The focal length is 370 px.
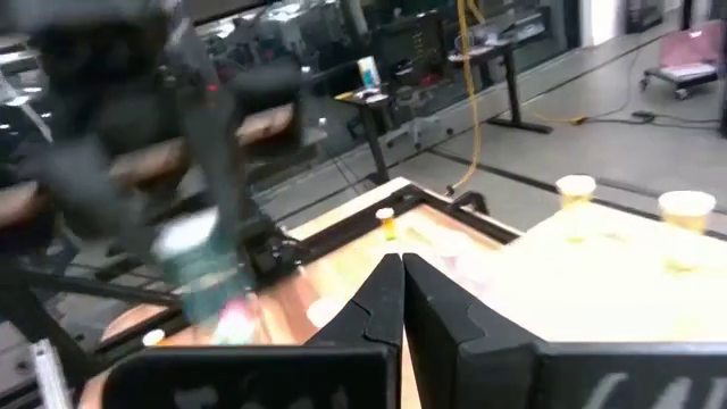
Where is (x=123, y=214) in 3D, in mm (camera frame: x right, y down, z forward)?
(-119, 5, 176)

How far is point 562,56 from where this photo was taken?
4.794 meters

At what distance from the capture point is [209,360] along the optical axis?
3.4 cm

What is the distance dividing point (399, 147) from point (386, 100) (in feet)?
4.346

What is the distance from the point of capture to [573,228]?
1.280ft

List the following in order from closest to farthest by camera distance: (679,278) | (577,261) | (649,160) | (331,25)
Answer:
(679,278) < (577,261) < (649,160) < (331,25)

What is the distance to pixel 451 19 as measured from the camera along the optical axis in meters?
2.632

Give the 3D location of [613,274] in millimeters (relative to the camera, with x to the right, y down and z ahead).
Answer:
(215, 62, 324)

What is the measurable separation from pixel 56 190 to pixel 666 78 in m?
3.921

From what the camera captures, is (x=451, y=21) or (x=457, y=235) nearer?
(x=457, y=235)

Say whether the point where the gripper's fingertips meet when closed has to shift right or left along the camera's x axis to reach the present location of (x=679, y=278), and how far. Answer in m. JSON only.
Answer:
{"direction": "right", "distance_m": 0.244}

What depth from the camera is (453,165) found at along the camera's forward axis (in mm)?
3038

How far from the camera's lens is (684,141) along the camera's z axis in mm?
2327

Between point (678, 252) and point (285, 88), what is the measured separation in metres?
0.361

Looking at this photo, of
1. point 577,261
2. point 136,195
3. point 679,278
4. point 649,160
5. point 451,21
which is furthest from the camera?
point 451,21

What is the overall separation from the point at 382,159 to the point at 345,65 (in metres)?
1.331

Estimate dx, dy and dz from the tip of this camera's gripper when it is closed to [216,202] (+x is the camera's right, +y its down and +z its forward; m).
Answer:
(-0.092, -0.019, 0.084)

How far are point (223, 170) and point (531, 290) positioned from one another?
0.279 m

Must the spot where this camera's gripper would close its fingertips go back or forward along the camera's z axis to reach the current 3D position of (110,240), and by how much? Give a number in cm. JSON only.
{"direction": "forward", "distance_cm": 6.8}

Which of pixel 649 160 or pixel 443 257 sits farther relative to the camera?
pixel 649 160

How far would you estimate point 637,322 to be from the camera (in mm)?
279

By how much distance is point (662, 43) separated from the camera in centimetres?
307.1

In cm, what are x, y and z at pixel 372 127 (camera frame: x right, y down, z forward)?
(0.9, -57.5, 277.0)

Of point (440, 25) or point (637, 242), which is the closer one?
point (637, 242)

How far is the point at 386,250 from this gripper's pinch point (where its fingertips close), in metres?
0.613

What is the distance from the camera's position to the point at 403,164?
11.102 ft

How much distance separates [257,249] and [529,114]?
337.9cm
